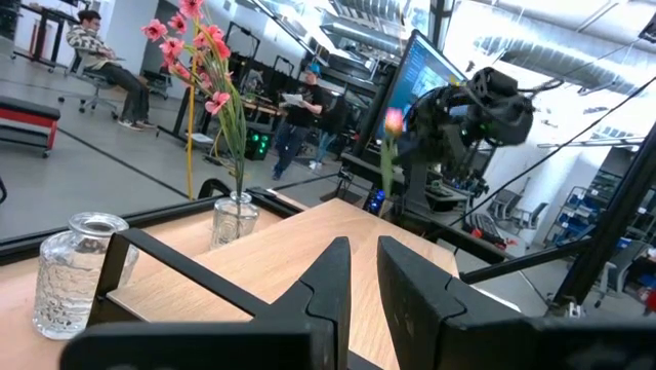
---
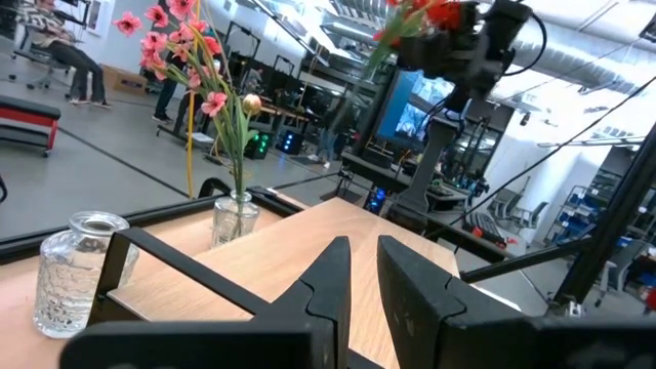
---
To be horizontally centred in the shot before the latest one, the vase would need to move right.
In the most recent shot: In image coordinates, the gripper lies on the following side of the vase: right.
